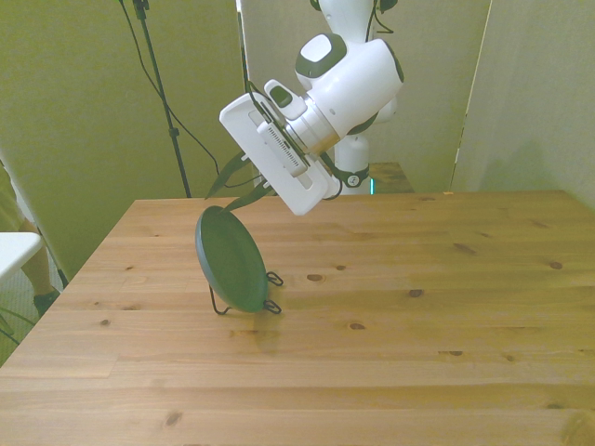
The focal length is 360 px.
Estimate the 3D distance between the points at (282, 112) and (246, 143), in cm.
7.2
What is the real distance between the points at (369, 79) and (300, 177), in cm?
16.8
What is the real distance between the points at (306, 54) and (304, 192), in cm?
20.9
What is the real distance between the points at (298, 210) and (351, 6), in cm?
40.1
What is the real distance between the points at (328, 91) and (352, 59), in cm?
5.4
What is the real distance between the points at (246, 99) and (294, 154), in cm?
10.4
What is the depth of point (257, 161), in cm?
54.9
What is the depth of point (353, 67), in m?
0.494
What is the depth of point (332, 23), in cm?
69.8
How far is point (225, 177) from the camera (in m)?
0.565
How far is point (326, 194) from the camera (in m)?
0.569
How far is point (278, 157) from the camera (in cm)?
54.6
